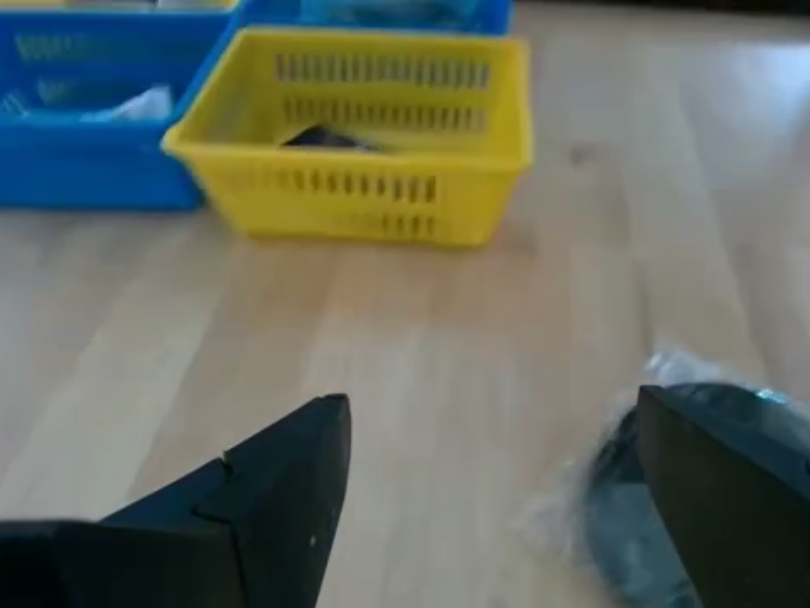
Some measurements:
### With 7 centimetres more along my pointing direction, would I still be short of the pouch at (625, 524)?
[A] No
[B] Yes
A

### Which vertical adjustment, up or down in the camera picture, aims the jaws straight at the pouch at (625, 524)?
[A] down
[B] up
A

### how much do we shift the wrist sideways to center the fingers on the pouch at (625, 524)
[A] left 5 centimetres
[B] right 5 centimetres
B

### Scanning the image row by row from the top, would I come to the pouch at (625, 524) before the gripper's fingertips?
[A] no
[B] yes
A

